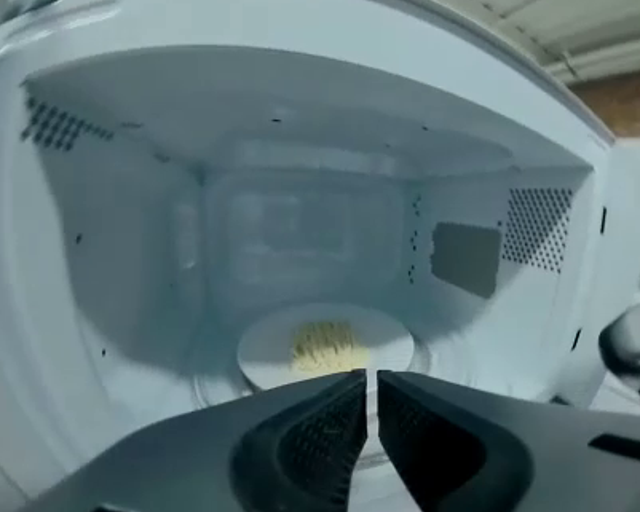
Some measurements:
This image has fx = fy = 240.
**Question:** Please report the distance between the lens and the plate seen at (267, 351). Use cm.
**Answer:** 19.1 cm

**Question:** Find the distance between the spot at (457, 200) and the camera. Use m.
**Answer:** 0.233 m

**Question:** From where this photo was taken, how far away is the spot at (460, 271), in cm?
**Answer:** 23.2 cm

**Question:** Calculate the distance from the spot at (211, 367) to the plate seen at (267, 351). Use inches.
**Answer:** 2.0 in

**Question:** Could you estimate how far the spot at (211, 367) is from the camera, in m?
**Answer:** 0.191 m

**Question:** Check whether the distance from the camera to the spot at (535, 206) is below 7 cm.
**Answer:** Nope

